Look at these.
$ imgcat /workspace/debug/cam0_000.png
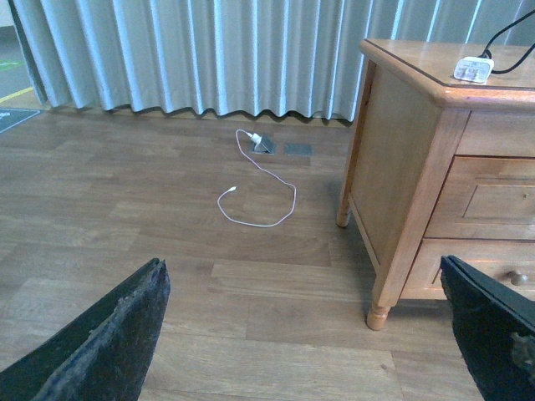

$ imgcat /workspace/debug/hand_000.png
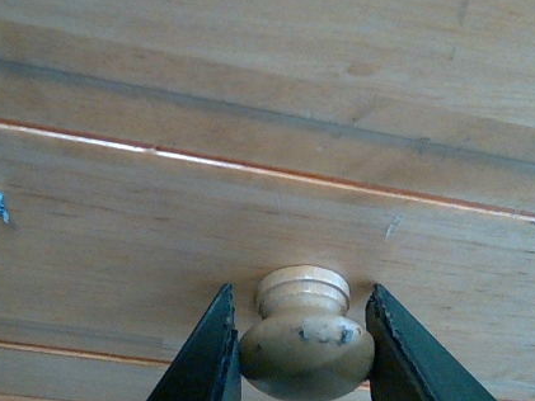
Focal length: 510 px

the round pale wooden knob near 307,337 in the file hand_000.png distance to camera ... 8.4 cm
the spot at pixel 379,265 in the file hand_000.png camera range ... 9.8 cm
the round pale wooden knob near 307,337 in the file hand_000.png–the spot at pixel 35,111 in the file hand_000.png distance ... 5.5 cm
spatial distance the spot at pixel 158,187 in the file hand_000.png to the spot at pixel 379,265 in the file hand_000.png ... 4.5 cm
